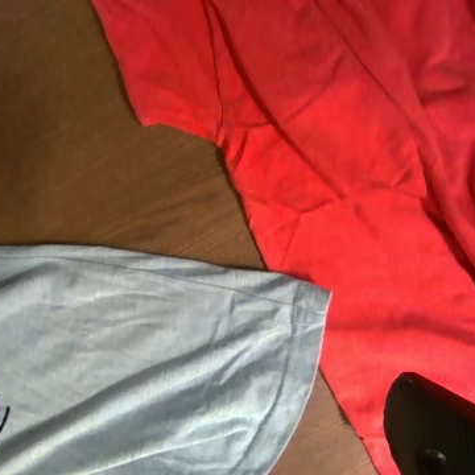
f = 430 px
Query: On which side, left or right, of the fingers is the cloth at (408, 118)?
a: right
b: left
Result: a
Query: Robot, how far up or down in your own frame do you need to shift to line up with the cloth at (408, 118)?
a: down: 2.5 centimetres
b: up: 2.5 centimetres
Result: b
Query: How far ahead of the fingertips is the cloth at (408, 118), measured along the gripper's pointing direction?
a: 22.2 centimetres
b: 38.1 centimetres
c: 12.9 centimetres
d: 65.6 centimetres
Result: a
